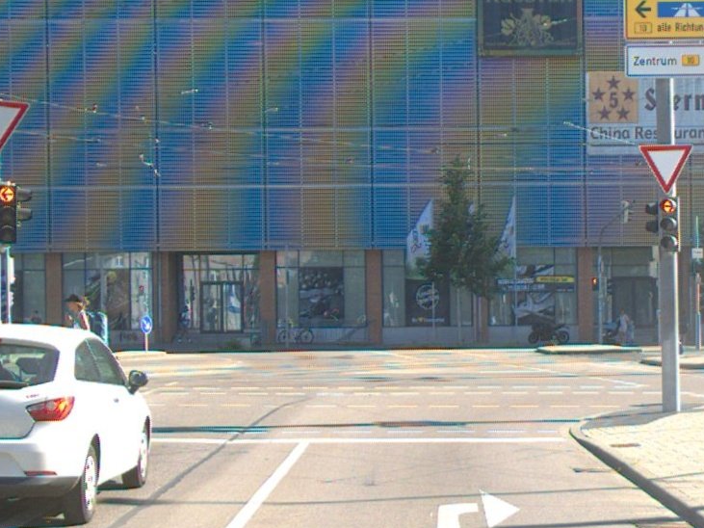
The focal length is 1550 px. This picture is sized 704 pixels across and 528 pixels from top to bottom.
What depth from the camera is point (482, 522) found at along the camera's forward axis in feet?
39.5

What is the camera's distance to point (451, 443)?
1944cm

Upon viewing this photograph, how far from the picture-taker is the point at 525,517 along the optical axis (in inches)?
482

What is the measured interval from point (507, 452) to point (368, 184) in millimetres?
61008

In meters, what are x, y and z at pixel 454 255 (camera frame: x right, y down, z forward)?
(4.54, -0.34, 69.46)

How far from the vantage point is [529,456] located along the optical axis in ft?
57.5

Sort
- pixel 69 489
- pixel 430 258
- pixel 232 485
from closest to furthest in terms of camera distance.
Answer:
1. pixel 69 489
2. pixel 232 485
3. pixel 430 258

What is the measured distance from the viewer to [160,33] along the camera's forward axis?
79954mm

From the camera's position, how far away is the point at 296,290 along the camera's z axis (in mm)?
79722

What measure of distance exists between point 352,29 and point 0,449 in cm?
6899

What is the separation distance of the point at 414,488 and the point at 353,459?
10.5ft

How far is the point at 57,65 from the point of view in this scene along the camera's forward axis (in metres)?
80.3

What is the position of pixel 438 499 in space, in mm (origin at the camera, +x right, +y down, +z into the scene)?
(759, 1974, 13636)

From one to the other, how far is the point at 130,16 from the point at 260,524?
2761 inches

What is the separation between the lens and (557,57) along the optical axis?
3067 inches

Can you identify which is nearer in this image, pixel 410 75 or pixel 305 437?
pixel 305 437

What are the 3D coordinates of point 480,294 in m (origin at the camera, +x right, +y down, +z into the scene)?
(5.81, 1.31, 70.53)

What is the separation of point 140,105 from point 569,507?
68.8 m

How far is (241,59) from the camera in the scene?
7949 centimetres

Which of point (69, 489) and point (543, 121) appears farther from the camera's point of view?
point (543, 121)

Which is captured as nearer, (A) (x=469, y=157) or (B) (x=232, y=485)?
(B) (x=232, y=485)

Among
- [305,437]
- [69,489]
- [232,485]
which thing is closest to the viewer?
[69,489]

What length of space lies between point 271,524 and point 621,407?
49.9 ft
